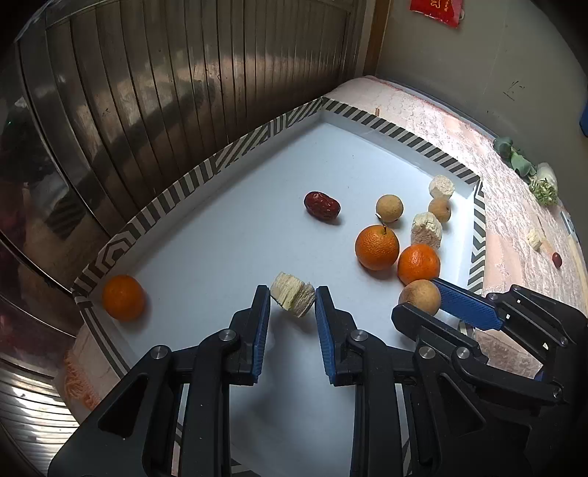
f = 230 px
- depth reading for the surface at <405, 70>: 20.6 inches
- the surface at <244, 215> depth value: 6.9 inches
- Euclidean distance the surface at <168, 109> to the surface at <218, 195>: 4.3 inches
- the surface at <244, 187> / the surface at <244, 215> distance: 1.3 inches
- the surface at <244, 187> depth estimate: 7.6 inches
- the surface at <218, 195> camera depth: 7.3 inches
